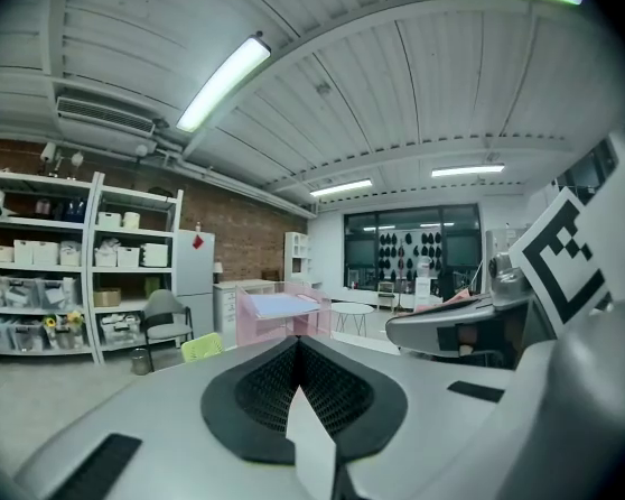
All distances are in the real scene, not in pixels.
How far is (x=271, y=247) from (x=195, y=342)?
11.983 feet

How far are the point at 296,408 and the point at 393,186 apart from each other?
427.8 centimetres

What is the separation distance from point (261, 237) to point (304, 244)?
51.42 inches

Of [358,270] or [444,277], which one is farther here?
[358,270]

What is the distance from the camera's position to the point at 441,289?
2.279m

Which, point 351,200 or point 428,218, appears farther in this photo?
point 351,200

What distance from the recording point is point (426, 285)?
10.577ft

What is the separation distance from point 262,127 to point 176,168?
142.2 centimetres

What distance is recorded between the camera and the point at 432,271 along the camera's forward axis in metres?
3.649

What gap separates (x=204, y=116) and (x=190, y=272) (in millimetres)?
1820

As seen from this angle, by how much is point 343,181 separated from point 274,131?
1.919 metres

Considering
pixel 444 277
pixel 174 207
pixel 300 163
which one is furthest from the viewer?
pixel 300 163

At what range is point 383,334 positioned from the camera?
257.9cm

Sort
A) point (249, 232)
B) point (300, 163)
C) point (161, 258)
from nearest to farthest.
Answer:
point (161, 258), point (300, 163), point (249, 232)

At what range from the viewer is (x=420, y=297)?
3.254 meters

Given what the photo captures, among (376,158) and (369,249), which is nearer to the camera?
(376,158)

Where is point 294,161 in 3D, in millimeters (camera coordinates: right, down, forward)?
(-305, -1559, 2803)

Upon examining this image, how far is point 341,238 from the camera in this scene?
471.1cm

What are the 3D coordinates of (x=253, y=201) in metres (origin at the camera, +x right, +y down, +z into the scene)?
(-1.279, -1.083, 3.523)

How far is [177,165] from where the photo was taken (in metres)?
1.914

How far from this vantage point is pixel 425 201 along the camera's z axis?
366.7 cm

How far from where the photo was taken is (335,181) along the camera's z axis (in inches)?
139.68

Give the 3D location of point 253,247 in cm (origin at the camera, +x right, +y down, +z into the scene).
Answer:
(-125.5, -6.2, 349.5)
